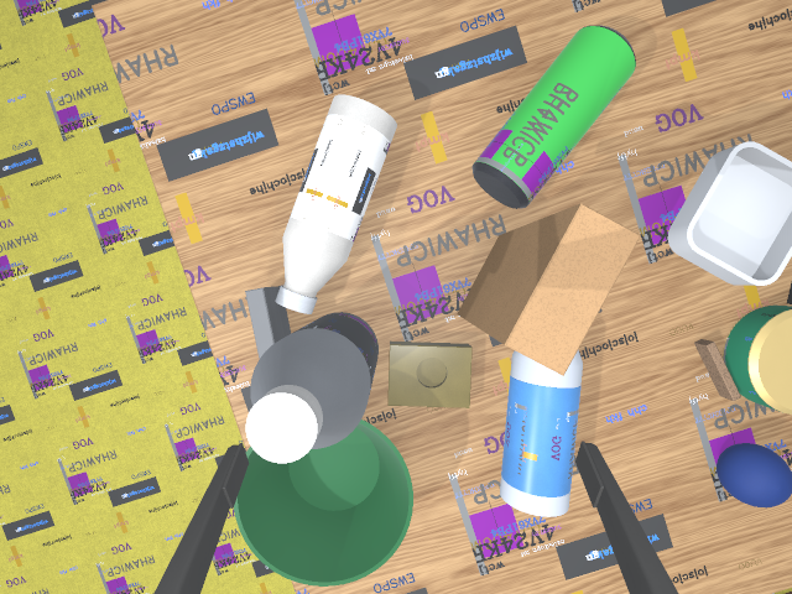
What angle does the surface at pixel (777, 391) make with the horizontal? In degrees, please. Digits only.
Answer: 0
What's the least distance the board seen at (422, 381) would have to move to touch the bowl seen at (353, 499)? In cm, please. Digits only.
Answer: 2
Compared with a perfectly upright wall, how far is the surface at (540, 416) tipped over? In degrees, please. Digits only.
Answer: 68
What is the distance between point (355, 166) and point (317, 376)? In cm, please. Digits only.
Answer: 17
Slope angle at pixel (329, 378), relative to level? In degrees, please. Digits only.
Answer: 63
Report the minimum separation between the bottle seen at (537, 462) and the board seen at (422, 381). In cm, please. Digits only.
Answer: 3
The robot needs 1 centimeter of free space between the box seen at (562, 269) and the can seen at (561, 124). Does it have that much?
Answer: Yes.
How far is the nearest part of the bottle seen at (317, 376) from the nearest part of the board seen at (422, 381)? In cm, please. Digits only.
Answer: 1
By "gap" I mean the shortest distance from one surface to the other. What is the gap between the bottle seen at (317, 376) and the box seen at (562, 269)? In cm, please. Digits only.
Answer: 7
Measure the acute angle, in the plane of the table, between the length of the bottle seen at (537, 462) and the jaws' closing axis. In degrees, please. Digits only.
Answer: 85
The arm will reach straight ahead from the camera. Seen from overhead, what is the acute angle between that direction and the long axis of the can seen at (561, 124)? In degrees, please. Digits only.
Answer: 36
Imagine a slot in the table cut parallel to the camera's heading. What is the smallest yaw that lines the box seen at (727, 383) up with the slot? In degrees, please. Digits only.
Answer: 30
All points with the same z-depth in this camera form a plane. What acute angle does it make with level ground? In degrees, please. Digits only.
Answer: 3
